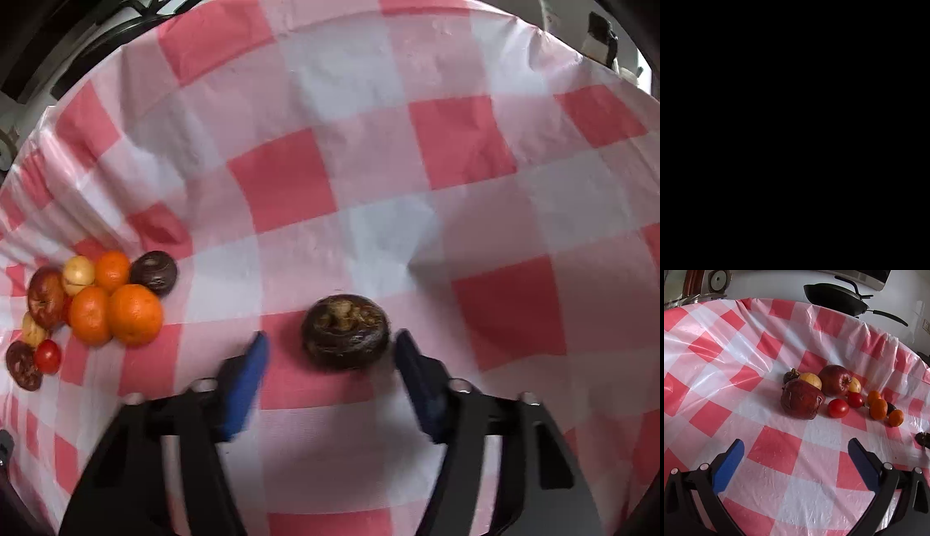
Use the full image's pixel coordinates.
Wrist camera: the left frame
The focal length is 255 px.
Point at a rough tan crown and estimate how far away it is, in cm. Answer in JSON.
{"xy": [342, 313], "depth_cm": 11.1}
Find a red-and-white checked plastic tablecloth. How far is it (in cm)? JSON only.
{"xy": [474, 136], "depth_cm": 11.5}
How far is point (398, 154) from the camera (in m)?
0.129
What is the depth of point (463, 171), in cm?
12.4
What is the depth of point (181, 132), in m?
0.112
